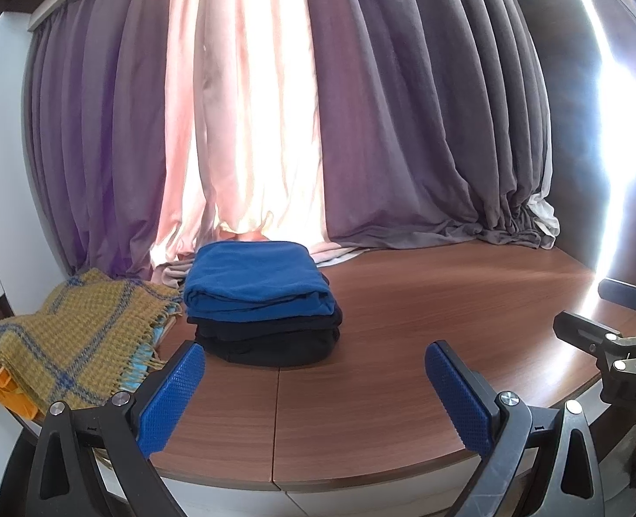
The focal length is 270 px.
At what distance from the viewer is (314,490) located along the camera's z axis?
0.238 metres

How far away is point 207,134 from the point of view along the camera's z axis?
0.517 metres

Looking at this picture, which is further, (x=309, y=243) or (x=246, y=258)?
(x=309, y=243)

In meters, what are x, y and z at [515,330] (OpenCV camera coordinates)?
(0.373, 0.134, 0.393)

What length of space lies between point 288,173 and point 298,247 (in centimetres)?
20.5

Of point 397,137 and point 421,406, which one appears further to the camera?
point 397,137

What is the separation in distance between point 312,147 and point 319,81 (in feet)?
0.613

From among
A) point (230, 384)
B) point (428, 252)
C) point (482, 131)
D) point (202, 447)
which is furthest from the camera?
point (428, 252)

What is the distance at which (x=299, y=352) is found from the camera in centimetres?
41.0

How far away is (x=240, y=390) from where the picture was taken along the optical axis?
37.3 centimetres

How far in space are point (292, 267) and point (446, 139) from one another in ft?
1.887

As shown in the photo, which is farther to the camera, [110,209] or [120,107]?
[110,209]

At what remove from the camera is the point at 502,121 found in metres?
0.530

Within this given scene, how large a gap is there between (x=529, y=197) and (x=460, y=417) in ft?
2.922

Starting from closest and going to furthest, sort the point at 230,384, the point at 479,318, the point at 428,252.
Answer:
the point at 230,384 → the point at 479,318 → the point at 428,252

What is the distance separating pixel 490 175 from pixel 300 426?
754mm

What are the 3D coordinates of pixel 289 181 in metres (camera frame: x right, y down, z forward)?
(-0.067, -0.180, 0.610)

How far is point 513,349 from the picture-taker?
35.4cm

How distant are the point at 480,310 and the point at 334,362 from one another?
0.318 meters

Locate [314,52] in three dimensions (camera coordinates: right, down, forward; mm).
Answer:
(-8, -547, 556)

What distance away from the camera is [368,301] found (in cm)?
56.1

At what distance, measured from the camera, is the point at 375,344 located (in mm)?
438

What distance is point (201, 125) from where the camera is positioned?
51.3 centimetres
